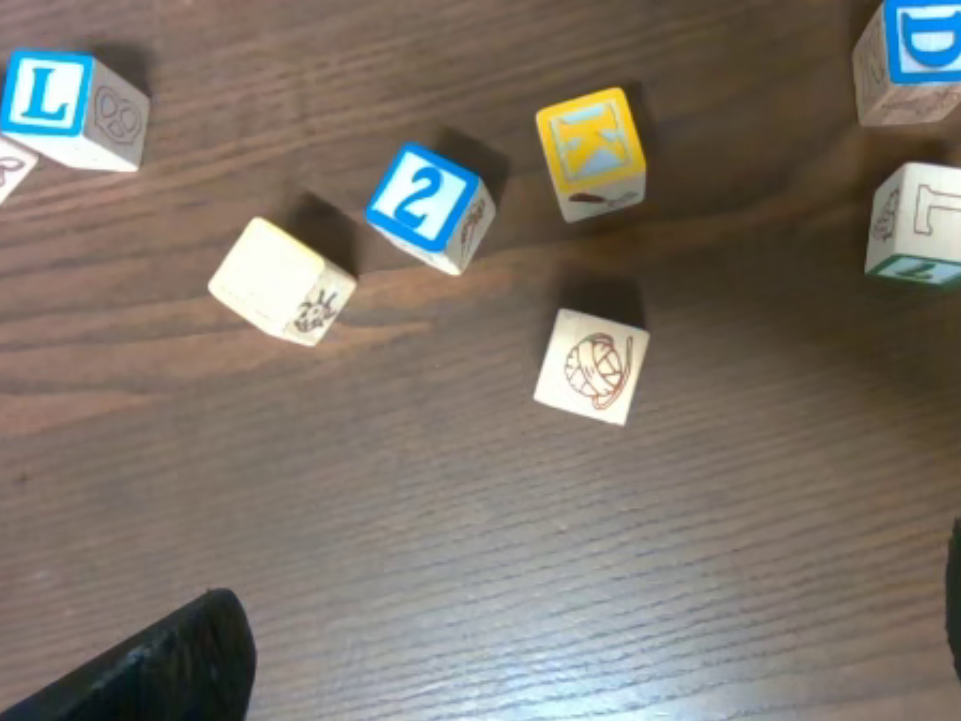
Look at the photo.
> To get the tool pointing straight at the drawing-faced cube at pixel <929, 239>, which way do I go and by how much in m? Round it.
0.11 metres to the right, 0.02 metres up
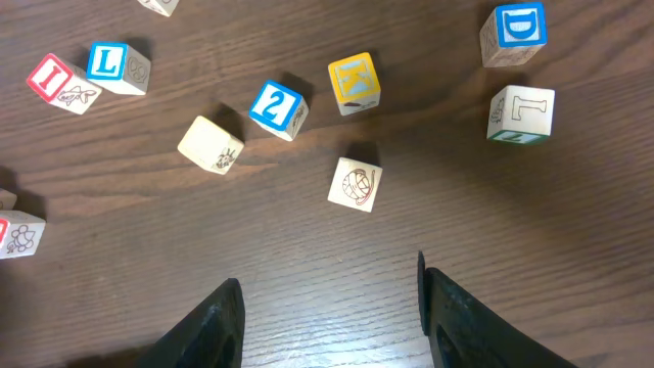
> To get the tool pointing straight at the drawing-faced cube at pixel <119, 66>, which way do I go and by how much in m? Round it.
0.16 metres to the left, 0.05 metres up
